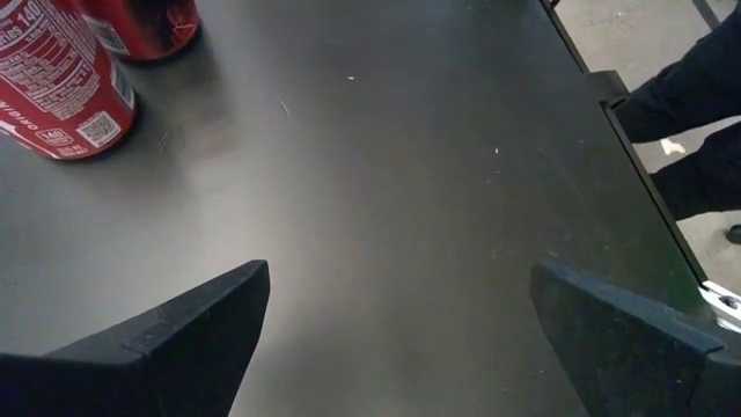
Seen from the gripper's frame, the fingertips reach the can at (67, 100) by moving 15.6 centimeters to the left, 4.5 centimeters up and 8.7 centimeters forward.
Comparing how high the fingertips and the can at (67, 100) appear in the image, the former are lower.
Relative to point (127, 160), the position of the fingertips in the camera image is lower.
